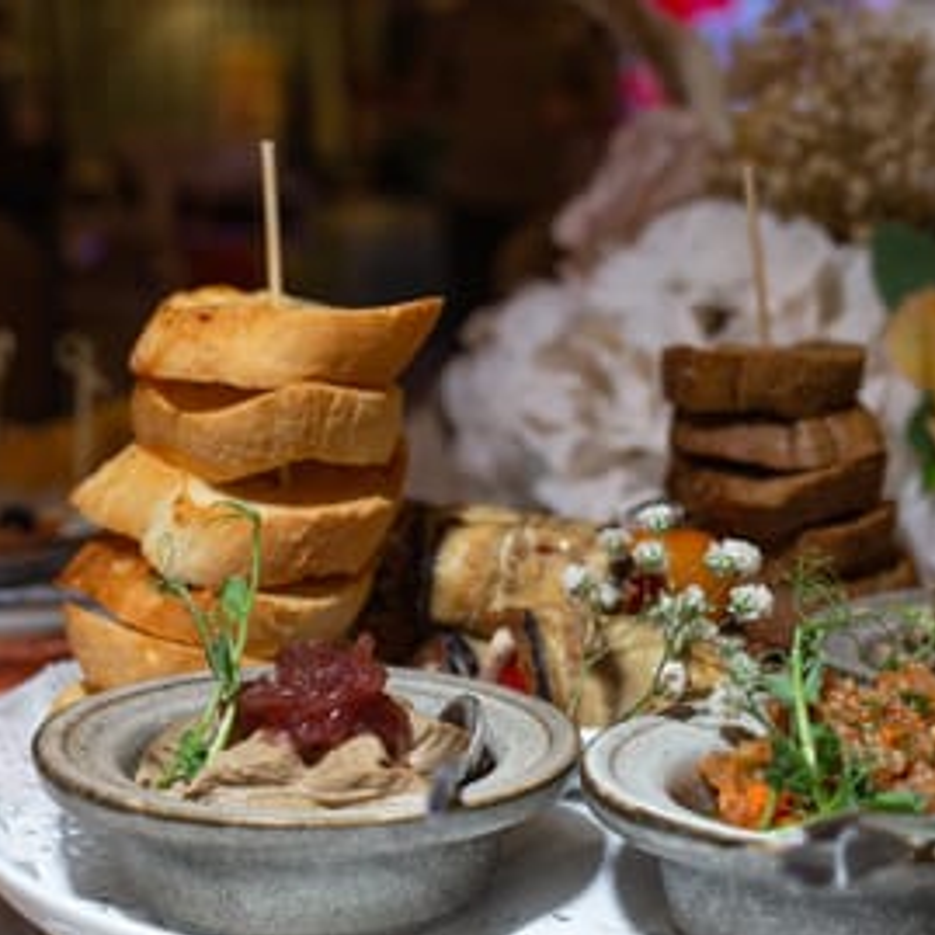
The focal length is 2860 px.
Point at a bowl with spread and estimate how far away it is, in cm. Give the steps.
Pixel: (304, 797)
Edges: (60, 804), (561, 783)
Apparent size = sqrt((561 - 60)**2 + (804 - 783)**2) = 501 px
Real size ~ 11.4 cm
Distance from the camera = focal length * real size / apparent size = 2860 * 11.4 / 501 = 65.1 cm
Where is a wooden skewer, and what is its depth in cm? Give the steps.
Pixel: (272, 241)
Edges: (269, 140), (286, 484)
Apparent size = sqrt((286 - 269)**2 + (484 - 140)**2) = 344 px
Real size ~ 9.2 cm
Distance from the camera = focal length * real size / apparent size = 2860 * 9.2 / 344 = 76.5 cm
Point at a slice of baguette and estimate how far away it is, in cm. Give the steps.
Pixel: (224, 537)
Edges: (71, 502), (391, 523)
Apparent size = sqrt((391 - 71)**2 + (523 - 502)**2) = 321 px
Real size ~ 8.6 cm
Distance from the camera = focal length * real size / apparent size = 2860 * 8.6 / 321 = 76.6 cm
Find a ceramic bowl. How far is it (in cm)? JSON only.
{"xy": [895, 895], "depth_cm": 61.8}
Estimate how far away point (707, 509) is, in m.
0.85
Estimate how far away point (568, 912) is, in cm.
67.4
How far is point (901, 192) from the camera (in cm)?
102.5
